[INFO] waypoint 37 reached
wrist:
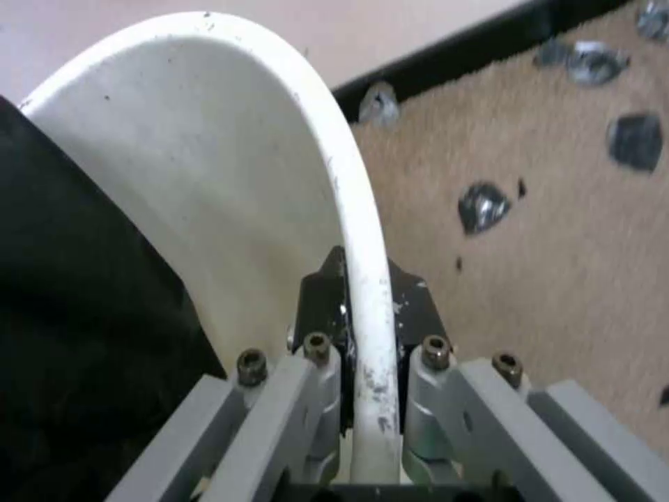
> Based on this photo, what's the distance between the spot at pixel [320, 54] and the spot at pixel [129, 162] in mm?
~298 mm
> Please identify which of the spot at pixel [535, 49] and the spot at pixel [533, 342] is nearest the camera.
the spot at pixel [533, 342]
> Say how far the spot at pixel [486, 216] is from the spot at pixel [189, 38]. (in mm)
~360 mm
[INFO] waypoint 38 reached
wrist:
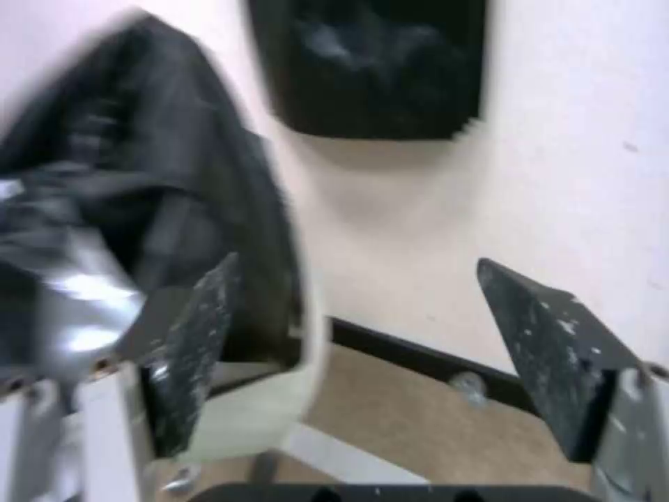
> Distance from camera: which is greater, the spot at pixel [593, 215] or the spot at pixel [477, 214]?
the spot at pixel [477, 214]
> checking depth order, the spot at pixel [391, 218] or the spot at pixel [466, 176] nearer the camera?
the spot at pixel [466, 176]
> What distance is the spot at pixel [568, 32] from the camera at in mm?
~324 mm
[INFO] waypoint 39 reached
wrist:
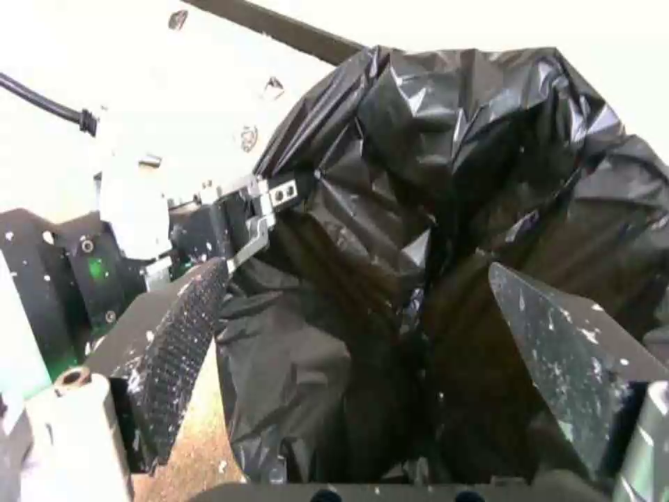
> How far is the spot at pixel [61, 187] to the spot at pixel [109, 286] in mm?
~724 mm
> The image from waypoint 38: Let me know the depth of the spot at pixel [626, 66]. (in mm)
~319 mm
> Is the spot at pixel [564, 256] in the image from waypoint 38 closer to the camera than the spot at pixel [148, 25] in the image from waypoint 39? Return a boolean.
true
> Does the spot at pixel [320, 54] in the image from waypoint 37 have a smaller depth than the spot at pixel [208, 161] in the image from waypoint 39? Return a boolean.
true
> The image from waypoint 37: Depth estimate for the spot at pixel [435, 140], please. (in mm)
~464 mm
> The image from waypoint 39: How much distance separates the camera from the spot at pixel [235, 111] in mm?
~710 mm
